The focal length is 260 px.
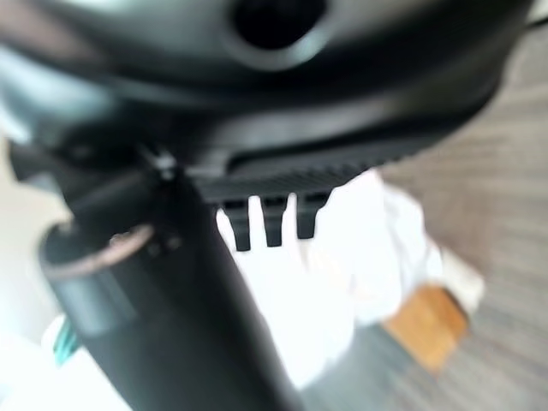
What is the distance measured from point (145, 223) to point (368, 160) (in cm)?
6.6

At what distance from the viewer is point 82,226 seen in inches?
2.55

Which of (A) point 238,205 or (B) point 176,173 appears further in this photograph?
(A) point 238,205

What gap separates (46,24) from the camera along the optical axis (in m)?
0.050

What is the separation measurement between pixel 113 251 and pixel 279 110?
0.173 feet

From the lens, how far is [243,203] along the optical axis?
0.440 ft

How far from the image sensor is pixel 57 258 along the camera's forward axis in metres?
0.064

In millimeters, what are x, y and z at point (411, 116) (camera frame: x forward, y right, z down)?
(68, 36, -25)

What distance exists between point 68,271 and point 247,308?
0.049 meters

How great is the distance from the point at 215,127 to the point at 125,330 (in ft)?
0.182

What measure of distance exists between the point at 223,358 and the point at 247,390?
0.043 ft

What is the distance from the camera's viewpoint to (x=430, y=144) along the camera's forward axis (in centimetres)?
7.6

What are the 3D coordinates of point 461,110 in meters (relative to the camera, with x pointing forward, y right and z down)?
(0.070, 0.051, -0.028)

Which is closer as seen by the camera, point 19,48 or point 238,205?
point 19,48

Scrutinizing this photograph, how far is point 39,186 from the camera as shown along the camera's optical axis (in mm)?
67

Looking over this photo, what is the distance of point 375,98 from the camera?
6.2cm

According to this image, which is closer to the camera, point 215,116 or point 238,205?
point 215,116

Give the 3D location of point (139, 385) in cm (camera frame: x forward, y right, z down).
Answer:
(7.0, -3.6, 4.6)

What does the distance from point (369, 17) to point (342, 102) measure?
0.054ft

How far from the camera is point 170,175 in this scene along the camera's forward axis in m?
0.073

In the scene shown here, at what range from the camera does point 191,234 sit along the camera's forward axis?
7.3 cm
